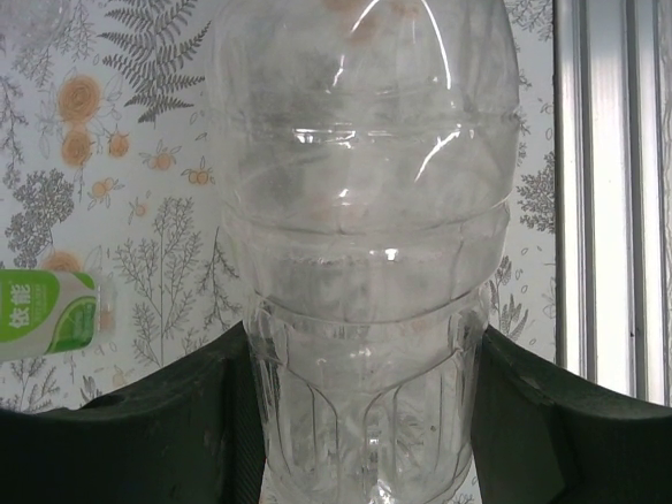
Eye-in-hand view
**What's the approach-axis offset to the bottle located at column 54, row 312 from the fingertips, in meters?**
0.077 m

